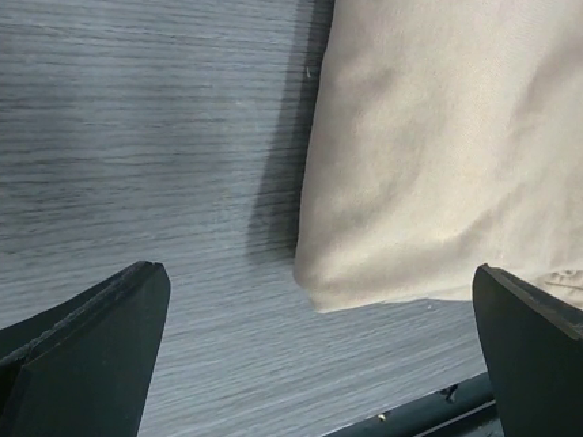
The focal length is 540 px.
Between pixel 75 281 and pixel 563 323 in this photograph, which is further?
pixel 75 281

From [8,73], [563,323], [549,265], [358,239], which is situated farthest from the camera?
[549,265]

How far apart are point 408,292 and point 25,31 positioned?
0.17 metres

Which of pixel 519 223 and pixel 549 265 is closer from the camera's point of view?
pixel 519 223

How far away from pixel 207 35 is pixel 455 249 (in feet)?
0.45

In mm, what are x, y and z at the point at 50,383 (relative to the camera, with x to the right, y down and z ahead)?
(-39, 27, 90)

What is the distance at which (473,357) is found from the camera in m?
0.31

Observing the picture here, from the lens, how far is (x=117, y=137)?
0.576 feet

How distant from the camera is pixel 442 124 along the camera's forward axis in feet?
0.69

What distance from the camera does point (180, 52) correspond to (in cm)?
17.8

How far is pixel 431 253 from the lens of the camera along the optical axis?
22.6 cm

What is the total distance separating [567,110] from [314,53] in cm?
13.5

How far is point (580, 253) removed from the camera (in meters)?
0.29

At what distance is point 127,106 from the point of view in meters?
0.17

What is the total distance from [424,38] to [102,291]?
0.483 ft

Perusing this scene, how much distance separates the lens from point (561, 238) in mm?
275

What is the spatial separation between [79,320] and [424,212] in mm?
150

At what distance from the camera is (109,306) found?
0.11 meters

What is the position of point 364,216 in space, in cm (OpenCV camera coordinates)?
(2.8, -0.1, 20.3)

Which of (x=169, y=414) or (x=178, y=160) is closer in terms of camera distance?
(x=178, y=160)

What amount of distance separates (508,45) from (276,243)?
12.9 centimetres

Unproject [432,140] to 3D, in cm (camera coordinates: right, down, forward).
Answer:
(5.7, -3.1, 21.1)

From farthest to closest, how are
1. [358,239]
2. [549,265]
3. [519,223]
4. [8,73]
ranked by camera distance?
[549,265]
[519,223]
[358,239]
[8,73]
